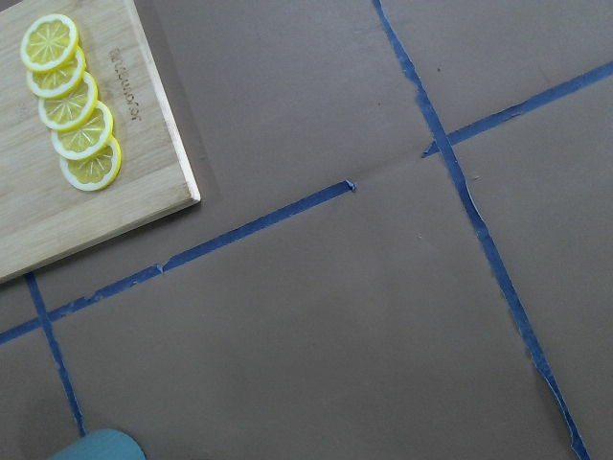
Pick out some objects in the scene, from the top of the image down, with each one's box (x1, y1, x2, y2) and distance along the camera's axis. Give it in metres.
wooden cutting board: [0, 0, 200, 282]; 0.405 m
yellow lemon slice: [20, 14, 79, 72]; 0.403 m
yellow lemon slice: [27, 47, 85, 99]; 0.399 m
yellow lemon slice: [38, 72, 98, 131]; 0.396 m
yellow lemon slice: [52, 102, 113, 160]; 0.392 m
yellow lemon slice: [59, 137, 122, 192]; 0.395 m

